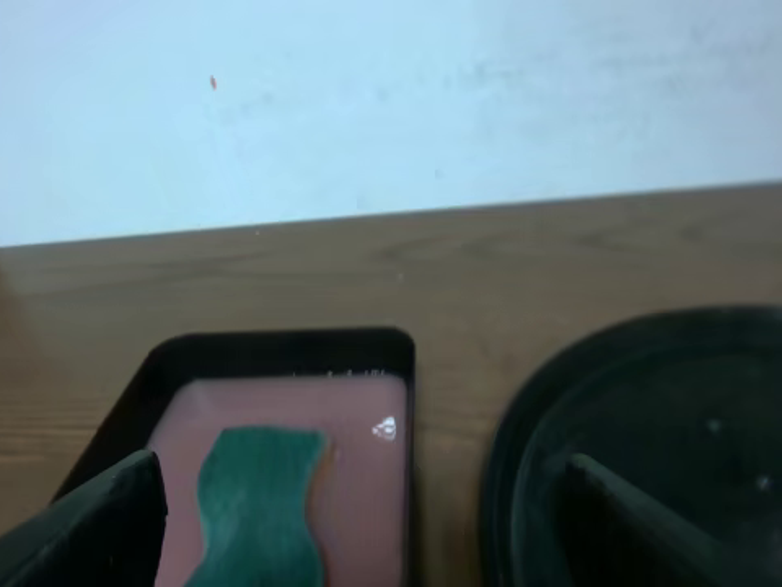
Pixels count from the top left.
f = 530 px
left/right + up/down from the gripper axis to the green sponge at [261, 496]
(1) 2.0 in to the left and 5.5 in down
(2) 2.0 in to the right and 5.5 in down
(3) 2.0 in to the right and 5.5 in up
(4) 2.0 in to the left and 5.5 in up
1
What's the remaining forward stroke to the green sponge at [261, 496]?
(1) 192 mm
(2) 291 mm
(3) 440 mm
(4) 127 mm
4
